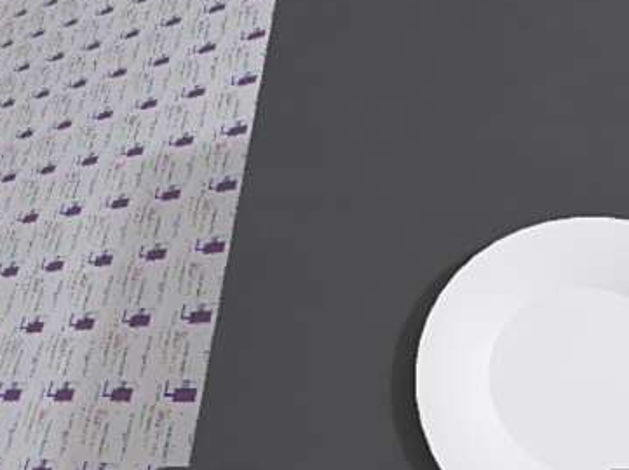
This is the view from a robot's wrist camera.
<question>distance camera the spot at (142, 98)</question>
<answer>around 1.92 m</answer>
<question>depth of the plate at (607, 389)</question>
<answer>around 0.22 m</answer>
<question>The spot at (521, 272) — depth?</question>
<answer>around 0.26 m</answer>
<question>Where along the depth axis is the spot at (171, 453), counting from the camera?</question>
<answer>around 1.17 m</answer>
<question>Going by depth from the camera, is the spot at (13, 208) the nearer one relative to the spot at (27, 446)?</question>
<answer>no</answer>
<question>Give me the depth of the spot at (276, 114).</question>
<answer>around 0.43 m</answer>
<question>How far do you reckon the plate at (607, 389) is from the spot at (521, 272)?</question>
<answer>around 0.08 m</answer>
